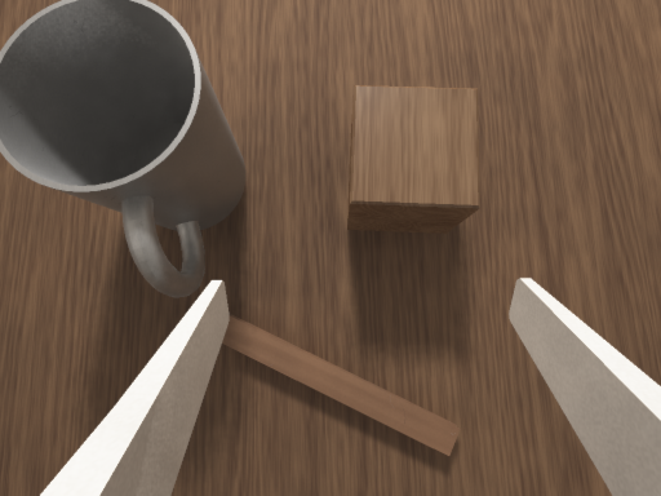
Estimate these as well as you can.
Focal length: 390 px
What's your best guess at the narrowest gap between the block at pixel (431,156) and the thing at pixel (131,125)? 5.2 cm
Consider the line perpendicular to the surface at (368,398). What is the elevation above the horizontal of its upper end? 90 deg
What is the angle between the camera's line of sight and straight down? 10 deg
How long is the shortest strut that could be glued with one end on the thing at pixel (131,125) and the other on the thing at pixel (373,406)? 1.9 cm
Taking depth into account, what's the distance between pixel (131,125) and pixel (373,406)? 17.9 cm
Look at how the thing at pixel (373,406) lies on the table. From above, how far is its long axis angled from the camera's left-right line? 25 deg
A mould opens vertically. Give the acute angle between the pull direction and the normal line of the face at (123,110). 86 deg
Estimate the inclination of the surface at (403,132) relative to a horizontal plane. 0 deg
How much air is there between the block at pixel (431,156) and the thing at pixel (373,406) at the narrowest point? 6.4 cm
